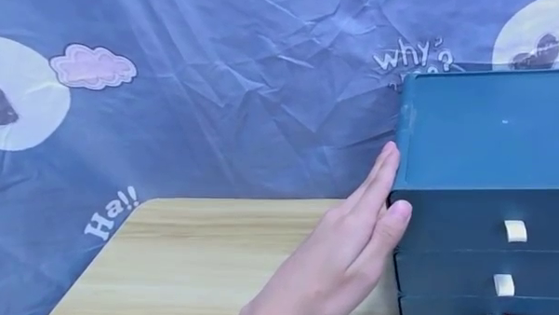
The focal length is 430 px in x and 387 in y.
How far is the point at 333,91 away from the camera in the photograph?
0.533 meters

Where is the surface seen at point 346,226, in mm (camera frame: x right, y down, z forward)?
(43, 49, 277)

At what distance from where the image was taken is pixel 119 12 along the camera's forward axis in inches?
20.70

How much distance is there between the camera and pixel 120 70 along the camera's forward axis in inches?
22.79

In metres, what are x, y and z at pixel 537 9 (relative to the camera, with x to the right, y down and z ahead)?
(0.254, -0.166, 0.413)

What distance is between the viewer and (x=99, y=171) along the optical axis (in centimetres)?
66.4

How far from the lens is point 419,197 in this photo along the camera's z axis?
11.71 inches

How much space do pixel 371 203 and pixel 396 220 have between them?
0.022 m

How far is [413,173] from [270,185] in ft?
1.139

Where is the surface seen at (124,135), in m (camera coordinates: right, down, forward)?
(-0.194, -0.026, 0.642)

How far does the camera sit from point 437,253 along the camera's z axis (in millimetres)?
332

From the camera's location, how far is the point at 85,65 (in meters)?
0.583

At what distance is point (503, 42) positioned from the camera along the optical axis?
44.2 centimetres

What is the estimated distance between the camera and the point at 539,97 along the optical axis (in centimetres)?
36.2
